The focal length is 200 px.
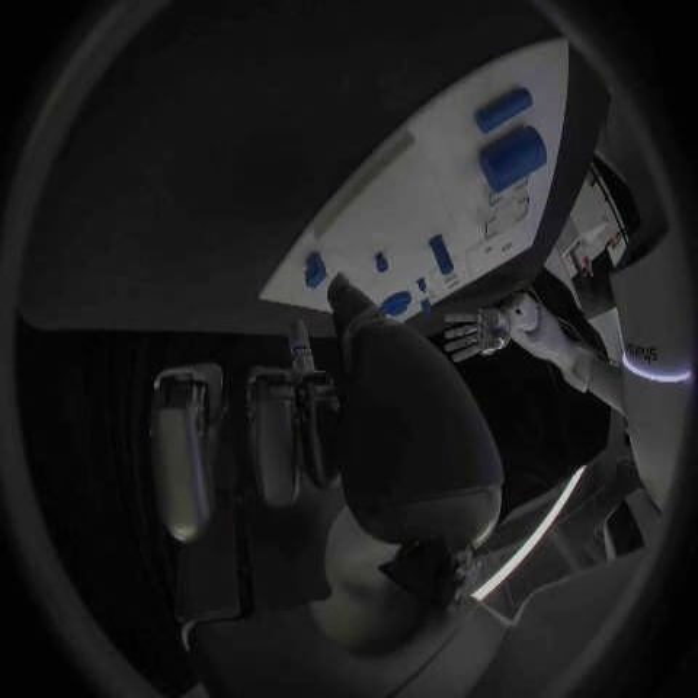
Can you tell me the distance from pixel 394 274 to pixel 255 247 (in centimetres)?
19.6

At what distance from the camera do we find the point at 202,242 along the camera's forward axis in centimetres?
14.4

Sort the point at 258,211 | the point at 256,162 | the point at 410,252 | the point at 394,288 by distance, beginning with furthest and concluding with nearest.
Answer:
the point at 394,288
the point at 410,252
the point at 258,211
the point at 256,162

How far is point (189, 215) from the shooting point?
11.8 centimetres

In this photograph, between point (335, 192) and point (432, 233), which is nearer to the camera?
point (335, 192)

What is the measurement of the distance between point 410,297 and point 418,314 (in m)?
0.180

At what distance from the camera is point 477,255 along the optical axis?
0.276 metres

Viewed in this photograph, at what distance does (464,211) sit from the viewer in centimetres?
18.7

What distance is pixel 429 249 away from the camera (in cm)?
22.3

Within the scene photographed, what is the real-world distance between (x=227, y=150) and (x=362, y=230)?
124mm

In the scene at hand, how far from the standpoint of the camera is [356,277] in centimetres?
25.9

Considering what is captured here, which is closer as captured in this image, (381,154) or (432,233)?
(381,154)

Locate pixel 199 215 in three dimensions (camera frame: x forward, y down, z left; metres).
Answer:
(0.122, -0.087, 0.118)

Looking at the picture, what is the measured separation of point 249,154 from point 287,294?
0.159m

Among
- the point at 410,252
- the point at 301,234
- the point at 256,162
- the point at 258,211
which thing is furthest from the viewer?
the point at 410,252

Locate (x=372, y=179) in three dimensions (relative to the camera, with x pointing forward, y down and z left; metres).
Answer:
(0.126, -0.101, -0.022)

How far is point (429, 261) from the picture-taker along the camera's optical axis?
0.273 metres

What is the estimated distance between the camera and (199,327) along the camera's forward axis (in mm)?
251

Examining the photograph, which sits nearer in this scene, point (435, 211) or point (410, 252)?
point (435, 211)

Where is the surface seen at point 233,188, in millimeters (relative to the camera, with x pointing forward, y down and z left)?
(117, -97, 83)

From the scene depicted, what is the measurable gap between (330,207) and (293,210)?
0.110 ft

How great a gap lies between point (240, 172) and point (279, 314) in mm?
204

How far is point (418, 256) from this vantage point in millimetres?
234
